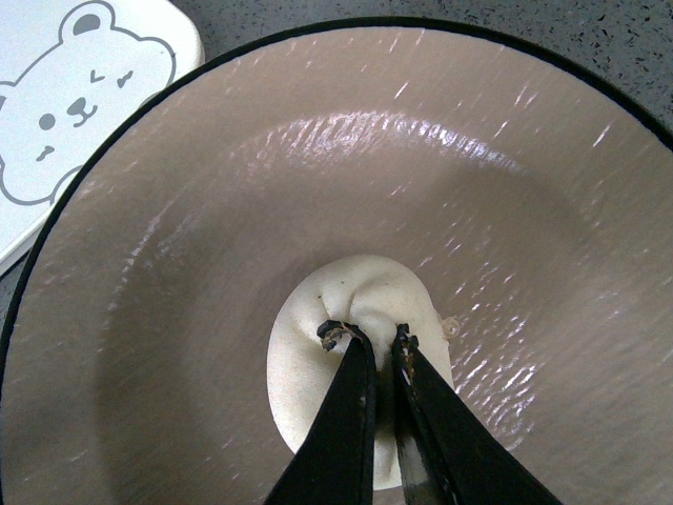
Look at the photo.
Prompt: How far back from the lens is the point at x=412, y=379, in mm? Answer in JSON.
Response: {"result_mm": 79}

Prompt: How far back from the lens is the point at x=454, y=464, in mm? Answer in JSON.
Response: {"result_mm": 61}

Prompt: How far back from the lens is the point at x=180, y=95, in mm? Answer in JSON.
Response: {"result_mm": 148}

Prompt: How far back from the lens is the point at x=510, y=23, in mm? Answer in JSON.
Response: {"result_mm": 188}

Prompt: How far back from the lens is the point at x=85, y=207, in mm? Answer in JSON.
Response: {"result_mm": 146}

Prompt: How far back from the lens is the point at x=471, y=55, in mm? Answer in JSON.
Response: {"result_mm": 131}

